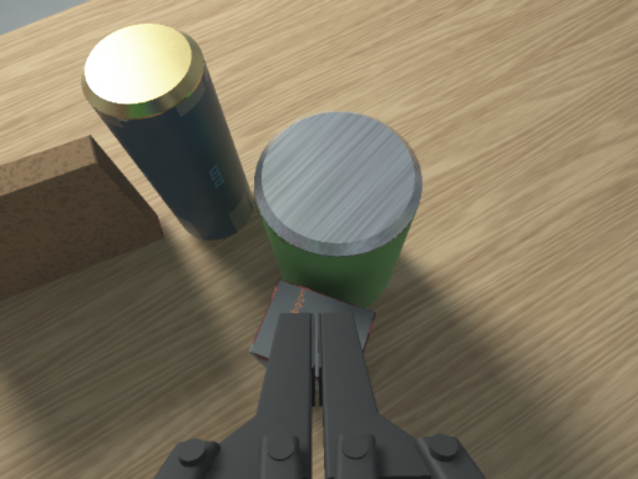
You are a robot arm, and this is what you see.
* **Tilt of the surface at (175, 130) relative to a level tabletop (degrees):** 90
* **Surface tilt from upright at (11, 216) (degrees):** 0
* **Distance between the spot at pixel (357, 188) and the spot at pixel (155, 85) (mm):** 93
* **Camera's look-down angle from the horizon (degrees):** 66
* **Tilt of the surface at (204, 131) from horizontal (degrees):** 90
